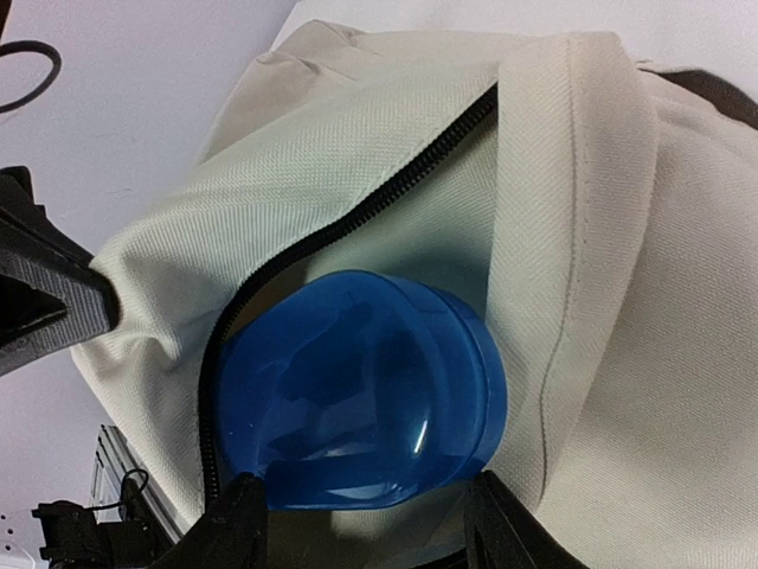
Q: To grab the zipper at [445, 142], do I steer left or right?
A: Right
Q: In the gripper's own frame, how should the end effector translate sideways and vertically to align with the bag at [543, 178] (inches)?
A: Right: 1.4 inches and up: 2.8 inches
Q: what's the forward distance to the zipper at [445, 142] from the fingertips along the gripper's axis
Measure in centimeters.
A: 4.0 centimeters
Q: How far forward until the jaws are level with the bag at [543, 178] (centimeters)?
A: 2.3 centimeters
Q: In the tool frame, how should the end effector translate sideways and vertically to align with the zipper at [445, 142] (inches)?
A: Right: 0.6 inches and up: 3.0 inches
